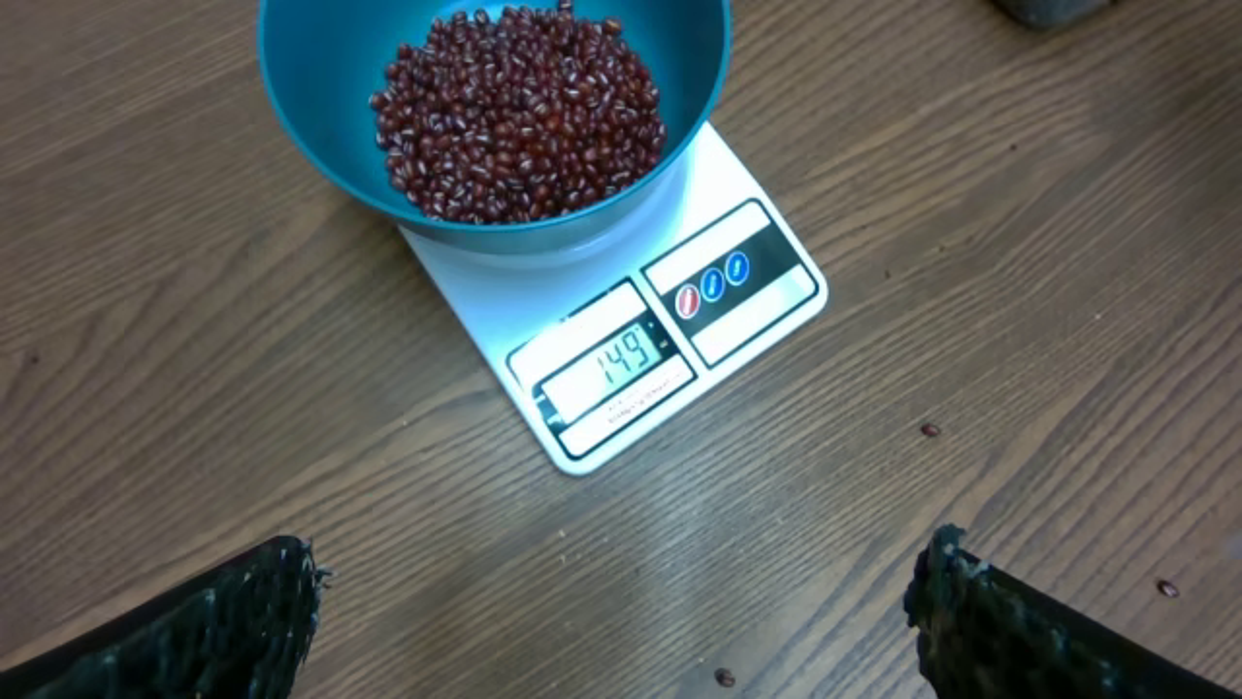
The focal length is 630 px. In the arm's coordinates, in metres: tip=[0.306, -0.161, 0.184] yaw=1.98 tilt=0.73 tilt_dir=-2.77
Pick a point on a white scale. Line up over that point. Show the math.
White scale: pixel (614, 323)
Where the gripper would land: (602, 543)
Error right in the picture ~ 0.003 m
Error up in the picture ~ 0.096 m
Picture right, in the arm's axes = (cos(yaw), sin(yaw)) = (cos(1.98), sin(1.98)) = (-0.398, 0.917)
Picture up, in the arm's axes = (-sin(yaw), cos(yaw)) = (-0.917, -0.398)
Move = error right * picture right + error up * picture up = 0.003 * (-0.398, 0.917) + 0.096 * (-0.917, -0.398) = (-0.089, -0.035) m
New position = tip + move = (0.306, -0.161) + (-0.089, -0.035) = (0.217, -0.196) m
Length of the move = sqrt((-0.089)**2 + (-0.035)**2) = 0.096 m
Lined up to begin with (within 0.02 m)? 0.096 >= 0.02, so no
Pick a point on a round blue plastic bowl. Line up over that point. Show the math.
Round blue plastic bowl: pixel (330, 39)
Where the gripper would land: (602, 543)
Error right in the picture ~ -0.112 m
Error up in the picture ~ 0.190 m
Picture right, in the arm's axes = (cos(yaw), sin(yaw)) = (cos(1.98), sin(1.98)) = (-0.398, 0.917)
Picture up, in the arm's axes = (-sin(yaw), cos(yaw)) = (-0.917, -0.398)
Move = error right * picture right + error up * picture up = -0.112 * (-0.398, 0.917) + 0.190 * (-0.917, -0.398) = (-0.130, -0.178) m
New position = tip + move = (0.306, -0.161) + (-0.130, -0.178) = (0.176, -0.339) m
Length of the move = sqrt((-0.130)**2 + (-0.178)**2) = 0.220 m
Lined up to begin with (within 0.02 m)? 0.220 >= 0.02, so no
